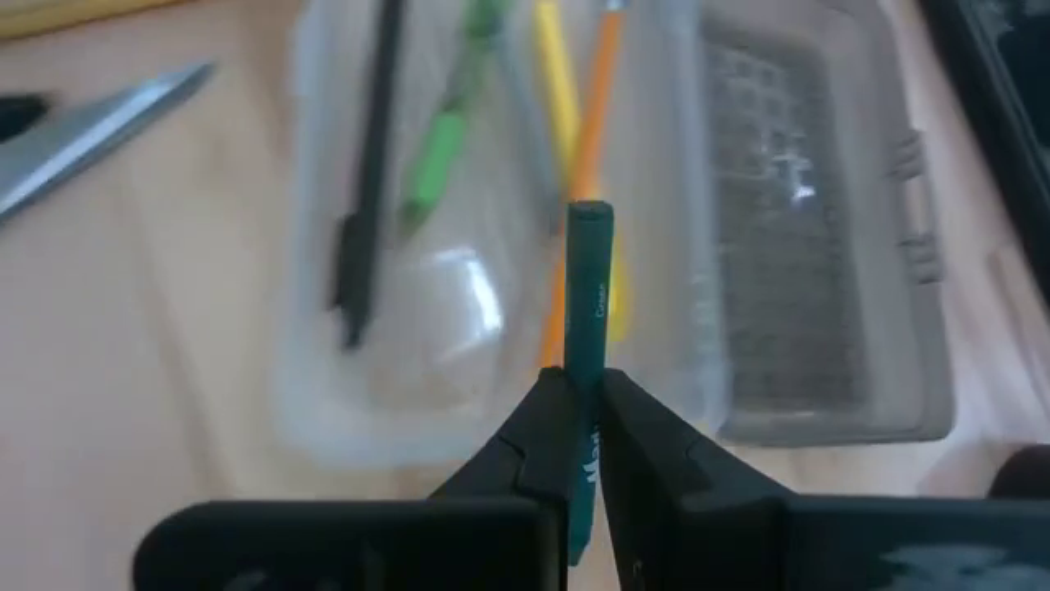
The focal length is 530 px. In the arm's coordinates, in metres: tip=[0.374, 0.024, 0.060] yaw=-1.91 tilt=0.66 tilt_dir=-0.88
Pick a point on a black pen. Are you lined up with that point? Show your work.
Black pen: at (358, 232)
Going straight down, the gripper lands at: (475, 393)
Error right in the picture ~ -0.041 m
Error up in the picture ~ 0.049 m
Picture right, in the arm's axes = (cos(yaw), sin(yaw)) = (cos(-1.91), sin(-1.91)) = (-0.333, -0.943)
Picture up, in the arm's axes = (-sin(yaw), cos(yaw)) = (0.943, -0.333)
Move = error right * picture right + error up * picture up = -0.041 * (-0.333, -0.943) + 0.049 * (0.943, -0.333) = (0.060, 0.022) m
Target = tip + move = (0.374, 0.024) + (0.060, 0.022) = (0.434, 0.046) m
Length of the move = sqrt(0.060**2 + 0.022**2) = 0.064 m
Lined up (within 0.02 m)? 0.064 >= 0.02, so no
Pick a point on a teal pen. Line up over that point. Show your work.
Teal pen: at (588, 235)
Going straight down, the gripper lands at: (475, 393)
Error right in the picture ~ -0.010 m (as if seen from straight overhead; perspective puts the point's pixel right of the landing spot)
Error up in the picture ~ 0.025 m
Picture right, in the arm's axes = (cos(yaw), sin(yaw)) = (cos(-1.91), sin(-1.91)) = (-0.333, -0.943)
Picture up, in the arm's axes = (-sin(yaw), cos(yaw)) = (0.943, -0.333)
Move = error right * picture right + error up * picture up = -0.010 * (-0.333, -0.943) + 0.025 * (0.943, -0.333) = (0.027, 0.001) m
Target = tip + move = (0.374, 0.024) + (0.027, 0.001) = (0.401, 0.025) m
Length of the move = sqrt(0.027**2 + 0.001**2) = 0.027 m
Lined up before the move (within 0.02 m)? 0.027 >= 0.02, so no
